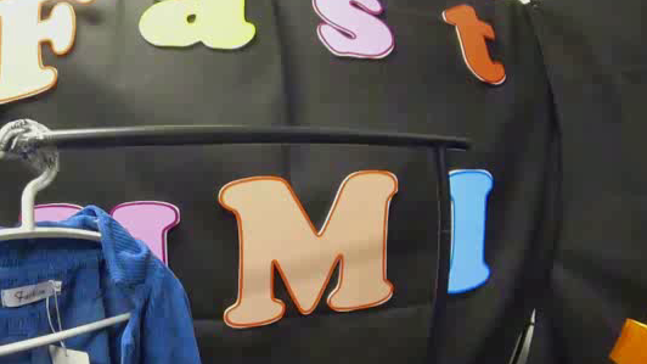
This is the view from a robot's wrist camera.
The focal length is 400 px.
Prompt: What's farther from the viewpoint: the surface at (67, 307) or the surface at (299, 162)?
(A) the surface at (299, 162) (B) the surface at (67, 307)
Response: A

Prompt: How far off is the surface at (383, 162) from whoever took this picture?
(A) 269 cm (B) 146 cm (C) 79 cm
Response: C

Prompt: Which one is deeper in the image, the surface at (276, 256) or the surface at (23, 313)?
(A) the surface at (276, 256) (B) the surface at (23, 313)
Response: A

